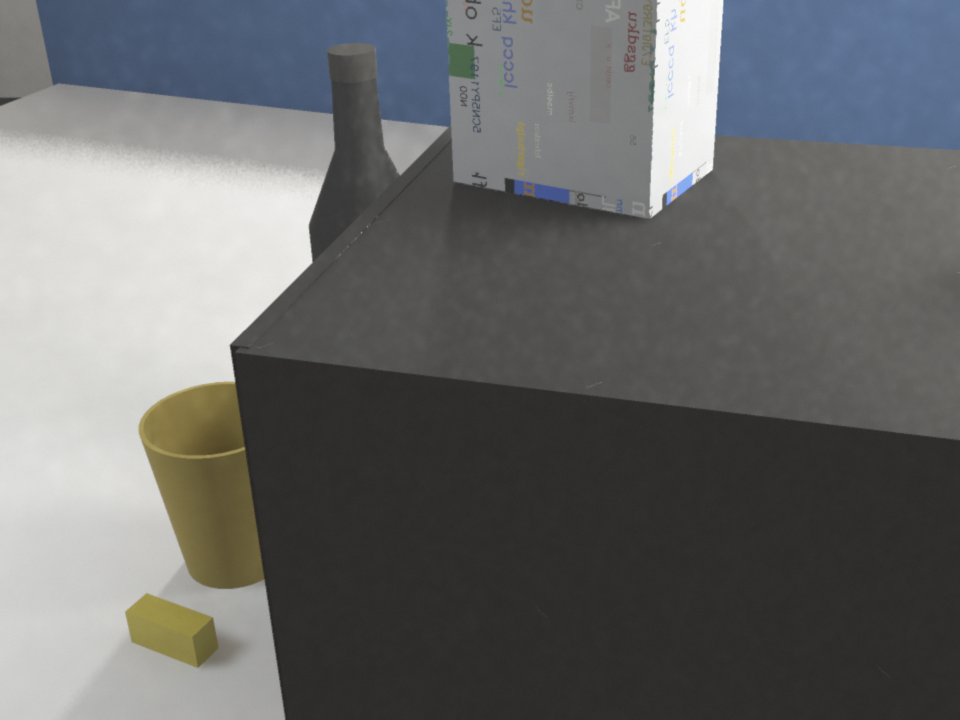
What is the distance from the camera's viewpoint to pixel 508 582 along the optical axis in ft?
1.345

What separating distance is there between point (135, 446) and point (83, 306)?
0.272 m

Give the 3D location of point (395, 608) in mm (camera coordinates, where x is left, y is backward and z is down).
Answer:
(30, -431, 88)

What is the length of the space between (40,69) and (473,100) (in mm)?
4018

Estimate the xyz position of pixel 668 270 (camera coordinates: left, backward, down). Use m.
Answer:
(-0.069, -0.443, -0.033)

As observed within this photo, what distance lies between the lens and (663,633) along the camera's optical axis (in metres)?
0.401

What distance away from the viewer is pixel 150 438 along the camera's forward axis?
0.749m

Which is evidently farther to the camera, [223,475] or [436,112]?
[436,112]

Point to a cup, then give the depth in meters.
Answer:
(205,482), 0.716 meters

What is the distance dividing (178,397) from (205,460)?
0.082m

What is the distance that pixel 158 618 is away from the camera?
71.0 cm

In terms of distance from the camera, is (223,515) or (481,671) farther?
(223,515)

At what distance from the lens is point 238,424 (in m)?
0.791

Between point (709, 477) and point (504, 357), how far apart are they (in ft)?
0.245

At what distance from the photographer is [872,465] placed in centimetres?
34.9

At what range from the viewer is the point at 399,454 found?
398mm

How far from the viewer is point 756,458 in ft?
1.179

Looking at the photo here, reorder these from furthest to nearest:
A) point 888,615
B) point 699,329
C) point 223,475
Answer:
point 223,475 > point 699,329 > point 888,615
